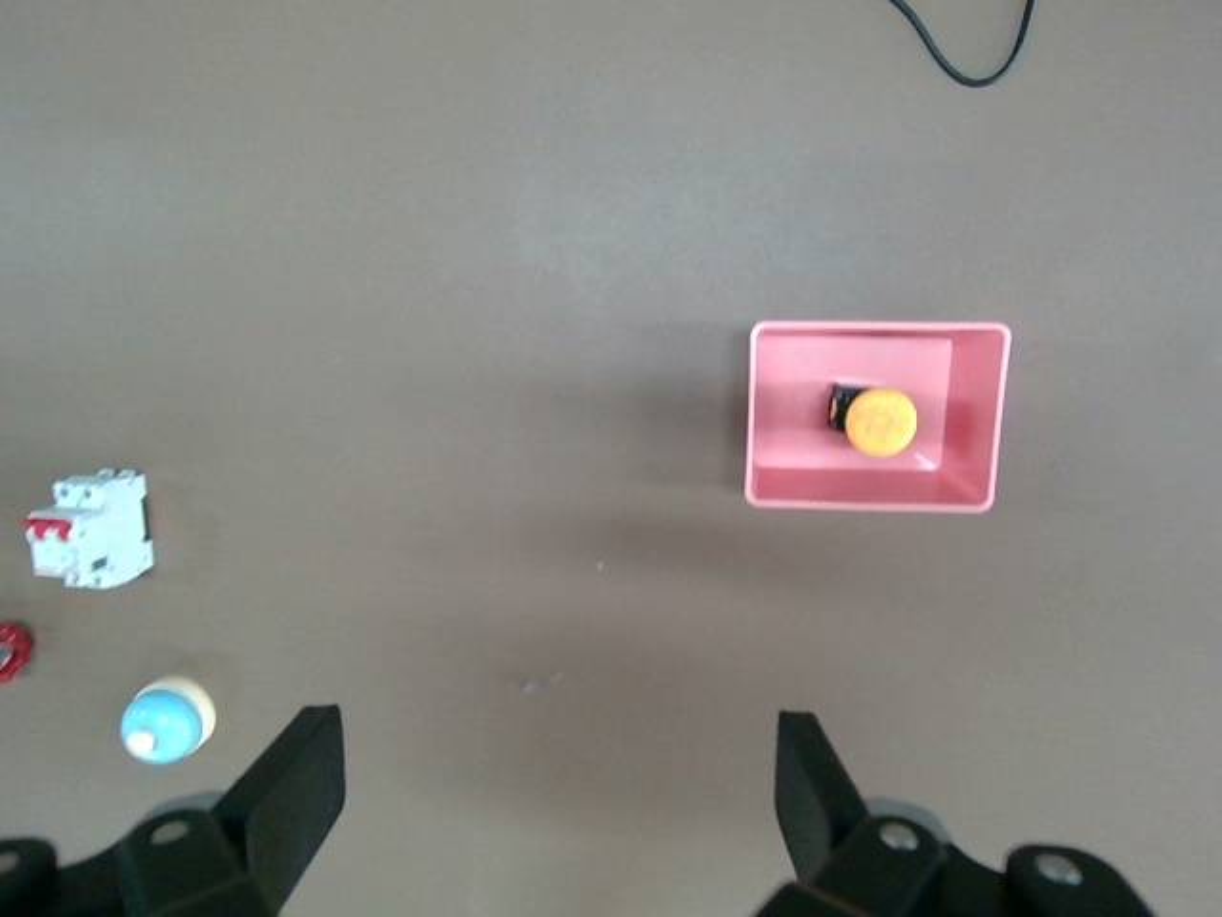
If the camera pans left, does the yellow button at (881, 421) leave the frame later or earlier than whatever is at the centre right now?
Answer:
Earlier.
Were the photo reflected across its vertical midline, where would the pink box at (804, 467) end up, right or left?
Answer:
Left.
